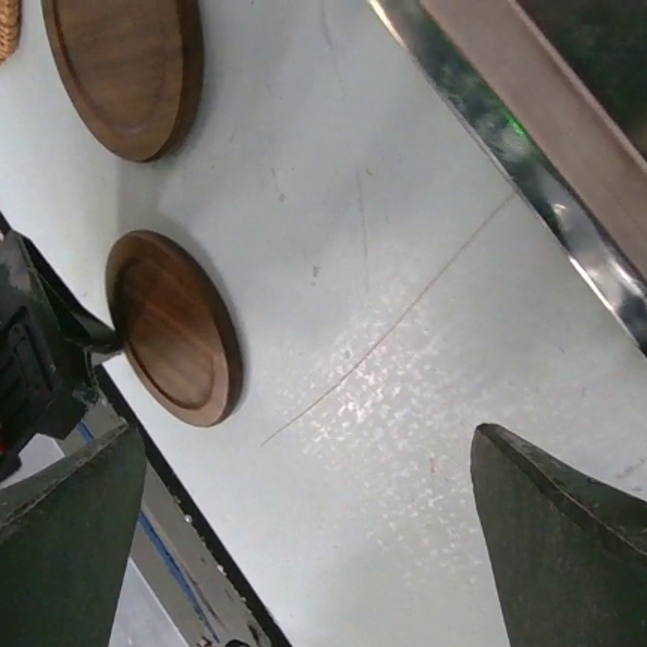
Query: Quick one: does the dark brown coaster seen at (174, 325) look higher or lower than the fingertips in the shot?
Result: higher
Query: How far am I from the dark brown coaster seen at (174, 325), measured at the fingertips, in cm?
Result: 13.6 centimetres
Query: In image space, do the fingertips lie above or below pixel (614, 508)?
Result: above
